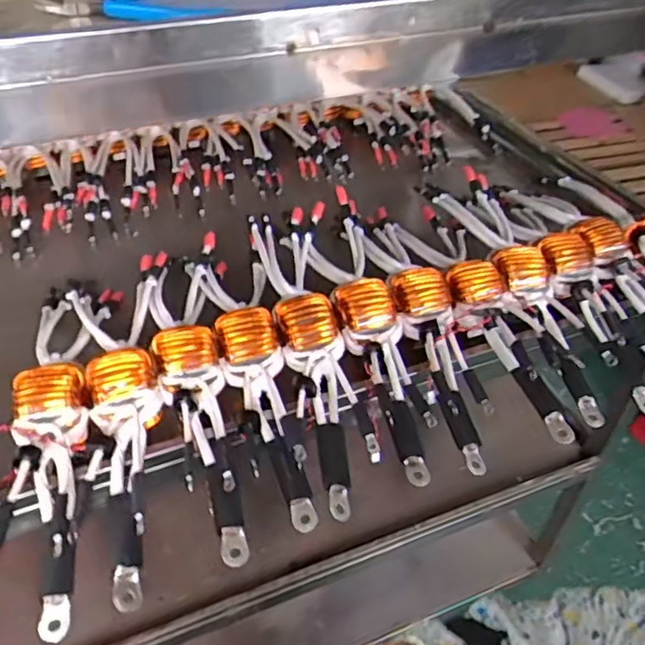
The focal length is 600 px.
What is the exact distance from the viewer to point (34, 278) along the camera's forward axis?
873 millimetres

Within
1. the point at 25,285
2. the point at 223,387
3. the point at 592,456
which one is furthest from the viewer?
the point at 592,456

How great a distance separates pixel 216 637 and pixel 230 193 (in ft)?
2.967

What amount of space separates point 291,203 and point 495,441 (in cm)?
63.3

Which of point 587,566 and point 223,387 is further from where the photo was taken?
point 587,566

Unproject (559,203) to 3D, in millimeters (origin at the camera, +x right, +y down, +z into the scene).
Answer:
(349, -176, 881)

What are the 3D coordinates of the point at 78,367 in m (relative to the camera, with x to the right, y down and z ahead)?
(-0.252, 0.047, 0.616)

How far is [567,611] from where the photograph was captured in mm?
394

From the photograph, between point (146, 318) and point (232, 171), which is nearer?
point (146, 318)

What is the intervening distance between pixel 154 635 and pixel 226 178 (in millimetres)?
712

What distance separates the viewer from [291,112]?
3.636 feet

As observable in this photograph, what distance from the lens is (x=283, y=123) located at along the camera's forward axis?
112.3 cm

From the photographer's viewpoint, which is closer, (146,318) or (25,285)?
(146,318)

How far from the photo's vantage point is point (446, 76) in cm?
45.1

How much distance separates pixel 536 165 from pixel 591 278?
353mm

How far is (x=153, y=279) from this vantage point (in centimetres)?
74.5

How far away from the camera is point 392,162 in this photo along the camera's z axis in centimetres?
106.4

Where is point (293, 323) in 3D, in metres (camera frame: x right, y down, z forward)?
(-0.032, 0.001, 0.664)

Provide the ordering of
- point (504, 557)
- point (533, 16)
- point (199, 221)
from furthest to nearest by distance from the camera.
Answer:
point (504, 557) → point (199, 221) → point (533, 16)

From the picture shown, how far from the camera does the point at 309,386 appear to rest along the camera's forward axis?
626 millimetres

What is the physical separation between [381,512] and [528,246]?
53.6 cm

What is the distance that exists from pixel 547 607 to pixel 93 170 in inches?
35.90

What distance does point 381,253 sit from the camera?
0.790 metres
